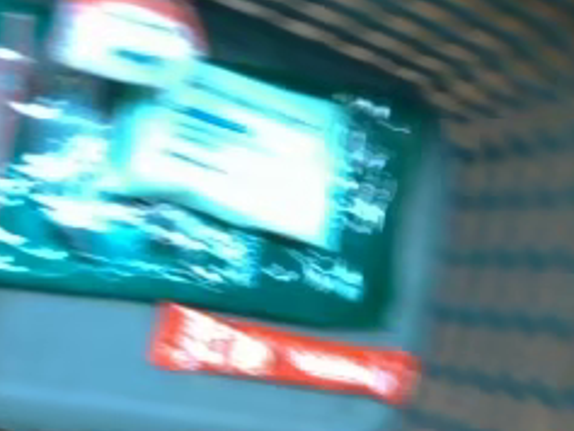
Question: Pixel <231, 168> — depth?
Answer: 16.2 in

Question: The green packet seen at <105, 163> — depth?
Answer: 15.8 in

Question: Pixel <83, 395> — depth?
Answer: 15.8 in

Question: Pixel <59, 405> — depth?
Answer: 15.5 in

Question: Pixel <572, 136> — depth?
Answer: 15.9 in

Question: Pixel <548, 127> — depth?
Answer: 16.5 in

